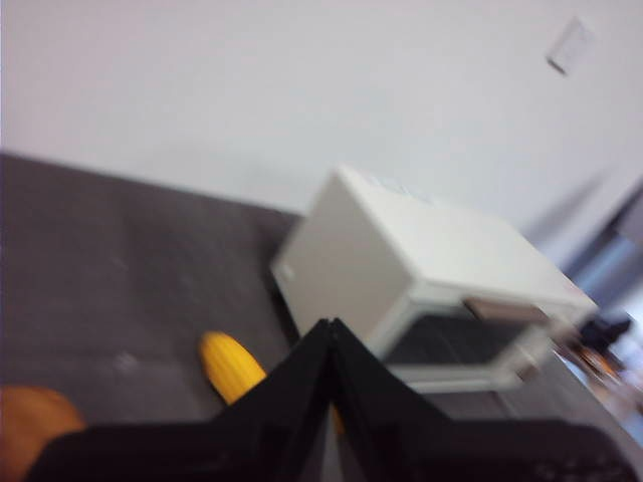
**If the gripper ignored the item closer to the image's top edge, which of the oven near (422, 276) or the potato near (35, 431) would it pick? Answer in JSON.**
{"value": "the potato"}

**In top-left-origin pixel coordinates, would checking whether the y of the oven near (422, 276) exceeds the y of the potato near (35, 431) return true? Answer in JSON.**
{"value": "no"}

**Cropping steadily from the right border, which object starts losing pixels first: the oven near (422, 276) or the potato near (35, 431)? Answer in JSON.**
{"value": "the oven"}

**Does the oven near (422, 276) lie within pixel columns width / 2 to width? Answer in JSON.**
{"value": "yes"}

